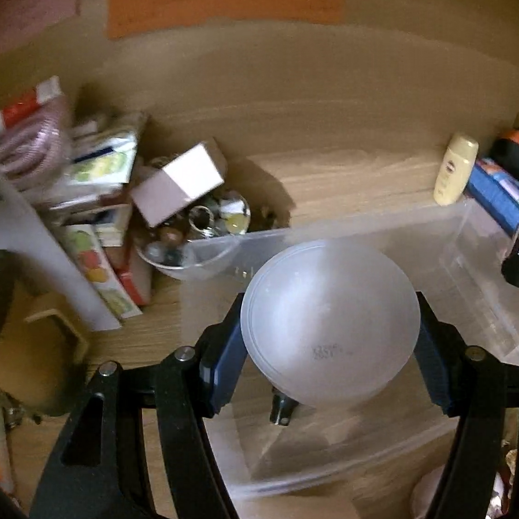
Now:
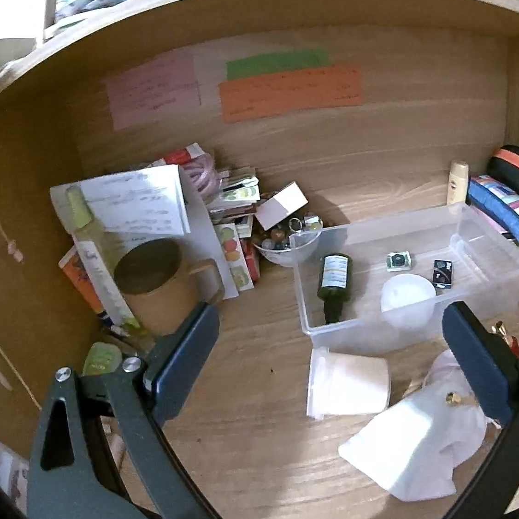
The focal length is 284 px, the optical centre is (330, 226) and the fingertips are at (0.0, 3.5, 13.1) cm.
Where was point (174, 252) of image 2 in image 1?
[7, 276]
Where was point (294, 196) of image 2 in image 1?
[200, 170]
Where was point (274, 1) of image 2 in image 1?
out of view
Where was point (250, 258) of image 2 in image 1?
[127, 276]
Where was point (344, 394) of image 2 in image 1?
out of view
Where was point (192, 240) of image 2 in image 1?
[33, 253]
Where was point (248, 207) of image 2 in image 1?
[106, 197]
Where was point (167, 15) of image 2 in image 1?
out of view
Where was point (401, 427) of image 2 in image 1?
out of view
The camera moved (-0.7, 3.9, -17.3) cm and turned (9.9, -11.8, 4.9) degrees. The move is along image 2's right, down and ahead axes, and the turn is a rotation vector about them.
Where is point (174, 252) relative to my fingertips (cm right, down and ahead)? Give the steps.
Same point in image 1: (7, 276)
Lens distortion: too large to triangulate
Depth by eye ≈ 28.7 cm
Right of the camera ≈ -17.7 cm
Down from the camera ≈ 3.0 cm
From the fingertips = (right, down, depth) - fingertips = (-17.7, 3.0, 28.7) - (0.0, 3.5, 13.1) = (-17.7, -0.5, 15.6) cm
Would the fingertips close on that exact spot? no
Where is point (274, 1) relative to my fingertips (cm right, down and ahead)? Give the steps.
Same point in image 1: out of view, so can't triangulate
Depth by eye ≈ 18.3 cm
Right of the camera ≈ -4.9 cm
Down from the camera ≈ -19.3 cm
From the fingertips = (right, down, depth) - fingertips = (-4.9, -19.3, 18.3) - (0.0, 3.5, 13.1) = (-4.9, -22.8, 5.2) cm
Would the fingertips close on that exact spot? no
